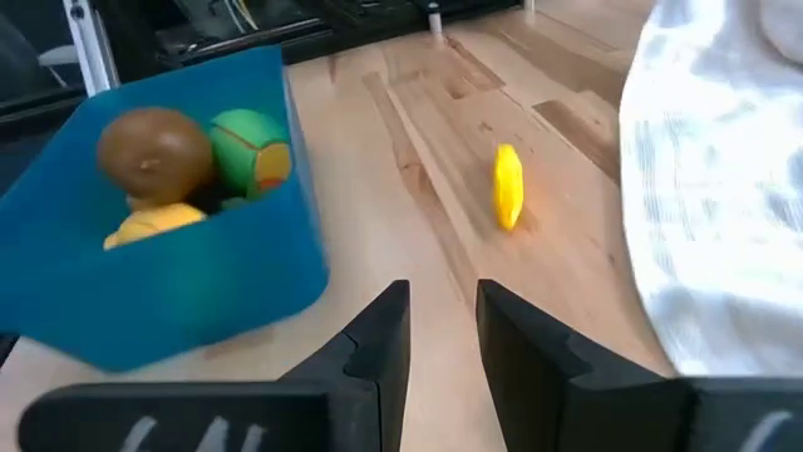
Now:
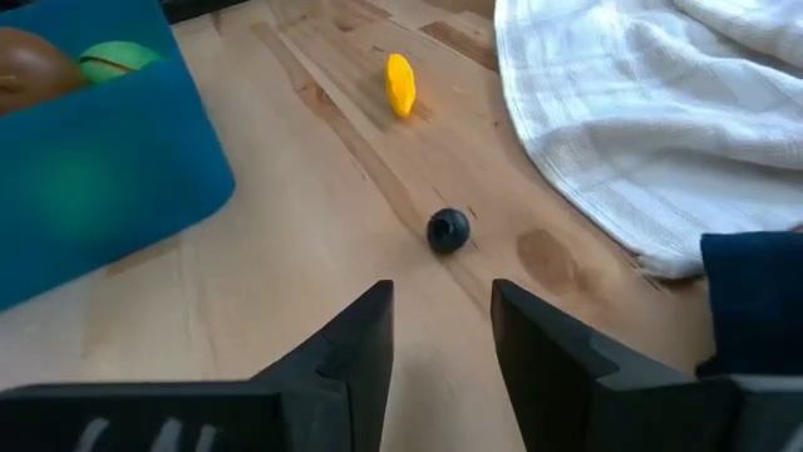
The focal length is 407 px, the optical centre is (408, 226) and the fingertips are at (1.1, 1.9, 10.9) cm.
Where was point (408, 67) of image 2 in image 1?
[518, 163]
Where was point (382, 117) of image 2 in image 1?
[483, 220]
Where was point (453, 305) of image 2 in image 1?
out of view
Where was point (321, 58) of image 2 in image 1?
[428, 130]
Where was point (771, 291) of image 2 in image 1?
out of view
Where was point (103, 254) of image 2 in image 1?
[202, 336]
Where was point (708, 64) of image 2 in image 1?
out of view
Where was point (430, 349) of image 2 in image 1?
out of view
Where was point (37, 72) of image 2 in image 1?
[174, 153]
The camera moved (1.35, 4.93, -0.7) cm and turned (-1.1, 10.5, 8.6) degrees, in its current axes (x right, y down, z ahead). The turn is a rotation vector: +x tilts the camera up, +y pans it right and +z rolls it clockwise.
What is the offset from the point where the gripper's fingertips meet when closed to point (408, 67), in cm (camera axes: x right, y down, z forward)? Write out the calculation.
Match in image 1: (518, 163)
Lens distortion: small
With the camera's turn undone = (518, 163) rotated by (1.1, -10.5, -8.6) degrees = (431, 147)
Shift in y = 147 - 67 = 80 px
Pixels from centre = 147 - 226 = -79 px
Depth = (focal length · move down - pixels from centre · move ahead) / shift = (407 · 4.93 - (-79) · (-0.7)) / 80 = (2006.51 - 55.3) / 80 = 1951.21 / 80 = 24.4 cm
Right of the camera = (x - centre x) · depth / focal length = (408 - 408) · 24.4 / 407 = 0.0 cm
Down from the camera = (y - centre y) · depth / focal length = (67 - 226) · 24.4 / 407 = -9.5 cm
From the fingertips = (right, down, depth) - fingertips = (0.0, -9.5, 24.4) - (1.1, 1.9, 10.9) = (-1.1, -11.4, 13.5) cm
Would the fingertips close on that exact spot? no
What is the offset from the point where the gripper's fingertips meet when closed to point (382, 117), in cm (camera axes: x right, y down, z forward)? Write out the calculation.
Match in image 1: (483, 220)
Lens distortion: small
With the camera's turn undone = (483, 220) rotated by (1.1, -10.5, -8.6) degrees = (406, 207)
Shift in y = 207 - 117 = 90 px
Pixels from centre = 207 - 226 = -19 px
Depth = (focal length · move down - pixels from centre · move ahead) / shift = (407 · 4.93 - (-19) · (-0.7)) / 90 = (2006.51 - 13.3) / 90 = 1993.21 / 90 = 22.1 cm
Right of the camera = (x - centre x) · depth / focal length = (382 - 408) · 22.1 / 407 = -1.4 cm
Down from the camera = (y - centre y) · depth / focal length = (117 - 226) · 22.1 / 407 = -5.9 cm
From the fingertips = (right, down, depth) - fingertips = (-1.4, -5.9, 22.1) - (1.1, 1.9, 10.9) = (-2.5, -7.8, 11.2) cm
Would the fingertips close on that exact spot? no
